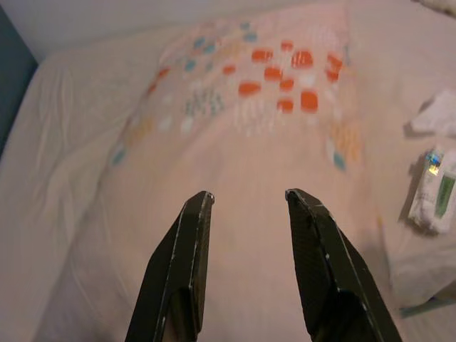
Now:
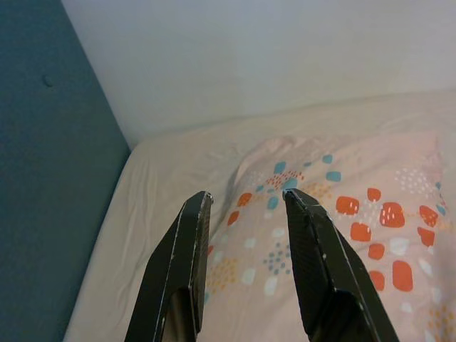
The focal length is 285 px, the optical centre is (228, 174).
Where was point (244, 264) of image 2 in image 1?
[160, 115]
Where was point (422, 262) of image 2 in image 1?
[327, 93]
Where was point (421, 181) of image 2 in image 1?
[331, 38]
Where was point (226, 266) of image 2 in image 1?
[143, 122]
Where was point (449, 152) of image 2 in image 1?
[360, 39]
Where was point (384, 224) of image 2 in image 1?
[295, 66]
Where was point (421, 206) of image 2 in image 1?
[329, 55]
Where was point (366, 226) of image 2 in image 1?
[278, 69]
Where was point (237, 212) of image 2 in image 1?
[155, 84]
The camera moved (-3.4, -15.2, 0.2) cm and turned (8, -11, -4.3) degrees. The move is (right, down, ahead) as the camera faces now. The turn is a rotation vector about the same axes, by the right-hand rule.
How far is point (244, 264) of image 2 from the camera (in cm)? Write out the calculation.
Match in image 1: (160, 115)
Lens distortion: small
With the camera's turn undone = (160, 115) rotated by (-8, 11, 4.3) degrees = (220, 154)
Disparity in y = 154 - 264 = -110 px
Pixels from centre = 154 - 174 = -20 px
Depth = (focal length * move down - pixels from centre * move ahead) / disparity = (285 * (-15.2) - (-20) * 0.2) / (-110) = (-4332 - (-4)) / (-110) = -4328 / (-110) = 39.3 cm
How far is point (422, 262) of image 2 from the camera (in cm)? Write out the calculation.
Match in image 1: (327, 93)
Lens distortion: small
With the camera's turn undone = (327, 93) rotated by (-8, 11, 4.3) degrees = (394, 139)
Disparity in y = 139 - 262 = -123 px
Pixels from centre = 139 - 174 = -35 px
Depth = (focal length * move down - pixels from centre * move ahead) / disparity = (285 * (-15.2) - (-35) * 0.2) / (-123) = (-4332 - (-7)) / (-123) = -4325 / (-123) = 35.2 cm
